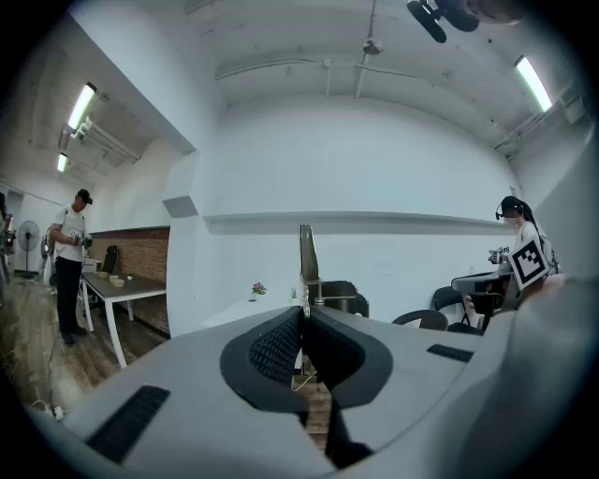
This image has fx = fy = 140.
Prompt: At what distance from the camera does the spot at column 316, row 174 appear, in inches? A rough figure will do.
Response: Maybe 47 inches.

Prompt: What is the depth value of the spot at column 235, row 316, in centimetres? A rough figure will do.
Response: Approximately 80 centimetres.

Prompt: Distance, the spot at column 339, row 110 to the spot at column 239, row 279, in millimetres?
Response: ~2215 millimetres

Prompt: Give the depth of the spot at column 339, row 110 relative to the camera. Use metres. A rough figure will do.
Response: 1.33 metres from the camera.

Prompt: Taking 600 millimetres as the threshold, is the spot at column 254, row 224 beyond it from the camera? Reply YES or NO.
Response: YES

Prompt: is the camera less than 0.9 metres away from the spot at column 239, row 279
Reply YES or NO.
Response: NO

